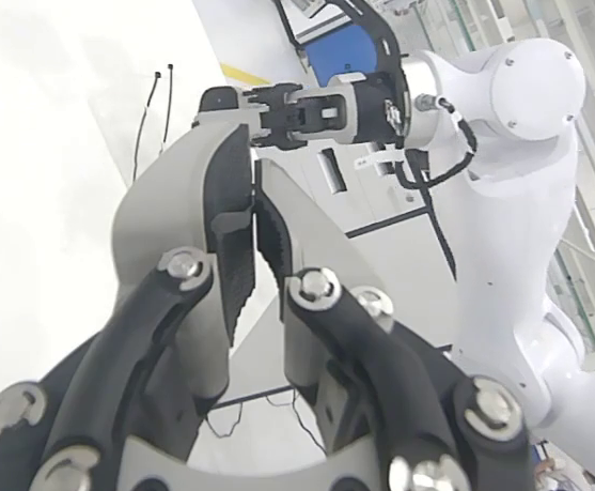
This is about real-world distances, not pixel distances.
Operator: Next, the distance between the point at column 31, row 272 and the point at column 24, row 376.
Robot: around 5.5 cm
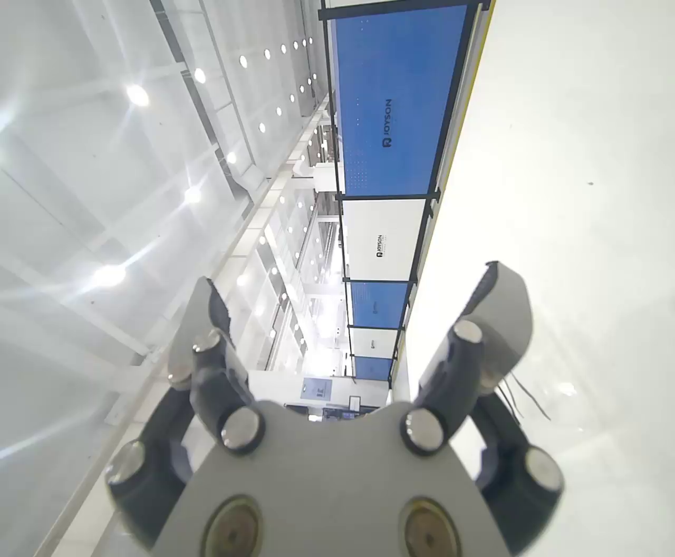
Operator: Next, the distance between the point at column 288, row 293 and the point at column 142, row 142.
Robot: around 464.9 cm
